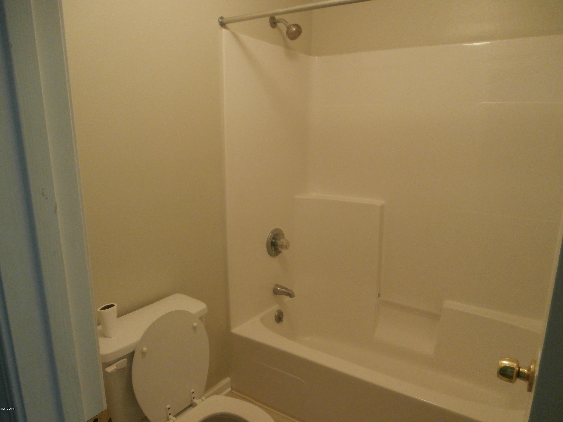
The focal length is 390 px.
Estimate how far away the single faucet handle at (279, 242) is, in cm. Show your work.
Opposite edges: (273, 228), (286, 249)
Real size ≈ 14.8 cm
Size in the image = √((286 - 273)² + (249 - 228)²) = 25 px
Depth = focal length · real size / size in the image = 390 · 14.8 / 25 = 230.9 cm
